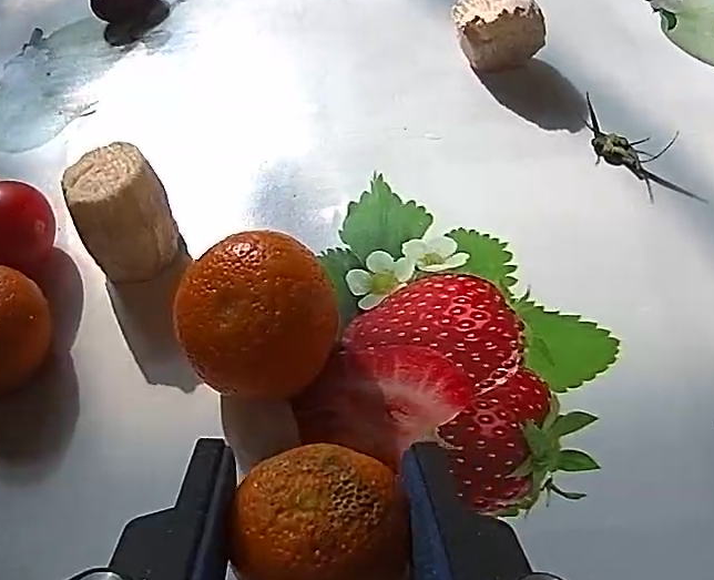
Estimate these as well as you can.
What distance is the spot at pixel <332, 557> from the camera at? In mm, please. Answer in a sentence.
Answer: In camera coordinates, the spot at pixel <332, 557> has a depth of 99 mm.
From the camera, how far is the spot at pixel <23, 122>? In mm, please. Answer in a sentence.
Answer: The distance between the lens and the spot at pixel <23, 122> is 231 mm.
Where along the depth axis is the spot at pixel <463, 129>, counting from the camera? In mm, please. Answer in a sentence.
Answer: Seen from the camera, the spot at pixel <463, 129> lies at a depth of 197 mm.
